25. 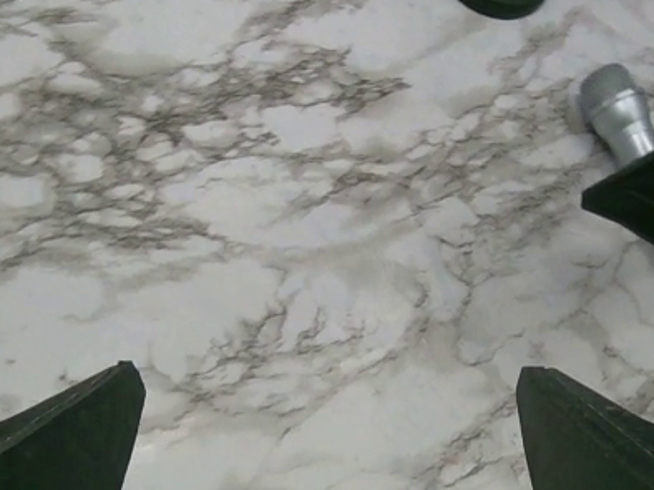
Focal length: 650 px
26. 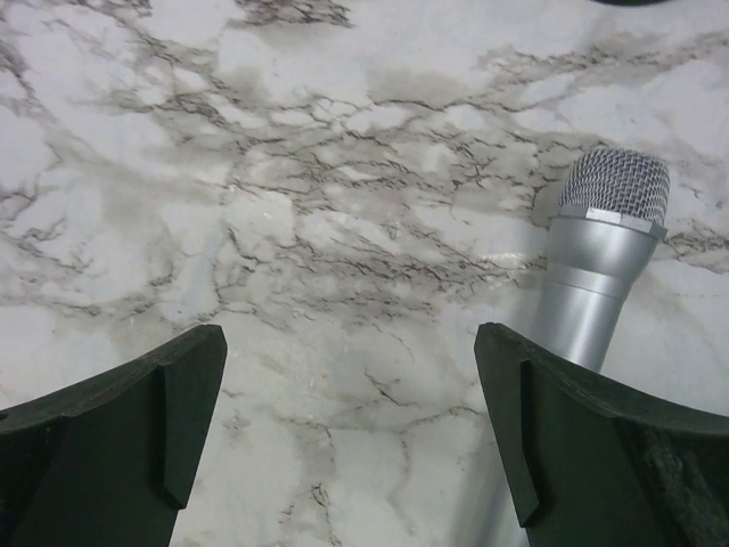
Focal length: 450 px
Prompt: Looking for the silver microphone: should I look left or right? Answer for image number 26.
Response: right

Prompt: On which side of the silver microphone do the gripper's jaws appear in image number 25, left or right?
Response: left

